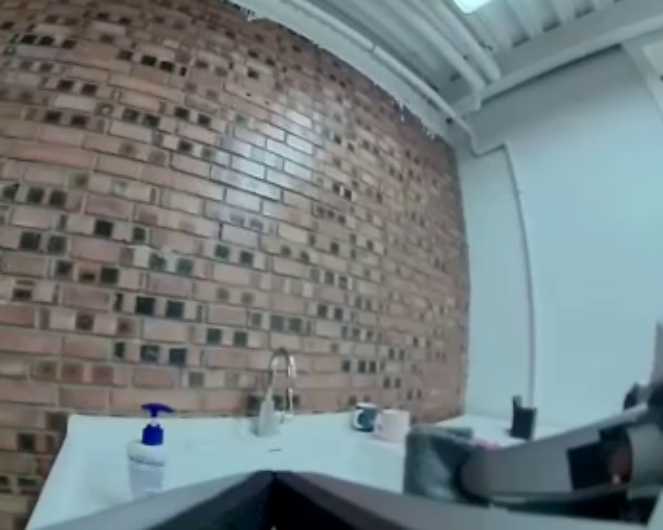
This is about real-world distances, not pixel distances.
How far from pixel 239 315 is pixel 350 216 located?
60.0 cm

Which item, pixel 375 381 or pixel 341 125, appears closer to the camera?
pixel 375 381

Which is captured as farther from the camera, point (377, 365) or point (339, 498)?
point (377, 365)

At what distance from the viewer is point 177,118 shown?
2.508ft

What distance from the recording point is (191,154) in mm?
769

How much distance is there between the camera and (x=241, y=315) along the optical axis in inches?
30.25

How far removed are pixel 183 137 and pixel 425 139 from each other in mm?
1428

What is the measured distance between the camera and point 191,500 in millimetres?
60

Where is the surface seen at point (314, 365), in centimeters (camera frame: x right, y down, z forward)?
(-4.8, 32.4, 90.1)

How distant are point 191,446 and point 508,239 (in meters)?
1.84

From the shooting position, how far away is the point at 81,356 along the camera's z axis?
0.47 m

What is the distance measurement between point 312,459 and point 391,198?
1110 mm

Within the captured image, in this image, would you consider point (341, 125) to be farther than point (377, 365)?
Yes

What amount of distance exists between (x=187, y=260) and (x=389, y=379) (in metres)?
0.90

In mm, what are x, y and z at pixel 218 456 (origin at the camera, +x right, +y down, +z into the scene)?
(-244, 433, 526)

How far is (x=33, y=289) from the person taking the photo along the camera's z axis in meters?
0.43

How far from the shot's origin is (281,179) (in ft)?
3.16

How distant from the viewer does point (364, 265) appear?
1.14 metres

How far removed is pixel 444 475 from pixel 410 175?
1.53 meters

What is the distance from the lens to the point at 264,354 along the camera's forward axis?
2.595 ft

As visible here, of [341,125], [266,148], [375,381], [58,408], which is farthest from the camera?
[341,125]

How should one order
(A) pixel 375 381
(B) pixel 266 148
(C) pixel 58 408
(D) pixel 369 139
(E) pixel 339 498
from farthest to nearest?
(D) pixel 369 139 > (A) pixel 375 381 > (B) pixel 266 148 > (C) pixel 58 408 > (E) pixel 339 498

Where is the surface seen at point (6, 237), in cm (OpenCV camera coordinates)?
(-71.2, -11.3, 41.1)
